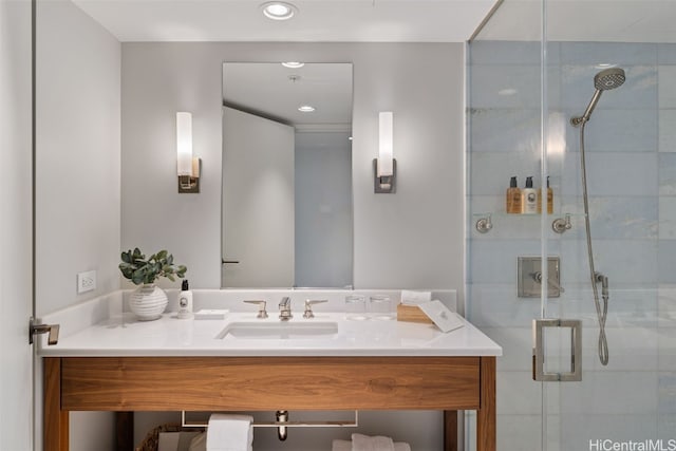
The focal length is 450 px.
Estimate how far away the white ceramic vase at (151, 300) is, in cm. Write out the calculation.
Opposite edges: (129, 302), (167, 302)
Real size ≈ 16.5 cm
Size in the image = 167 - 129 = 38 px
Depth = focal length · real size / size in the image = 450 · 16.5 / 38 = 195.4 cm
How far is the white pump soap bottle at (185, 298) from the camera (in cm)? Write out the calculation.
Opposite edges: (186, 278), (183, 318)
Real size ≈ 17.7 cm
Size in the image = √((186 - 183)² + (318 - 278)²) = 40 px
Depth = focal length · real size / size in the image = 450 · 17.7 / 40 = 199.1 cm
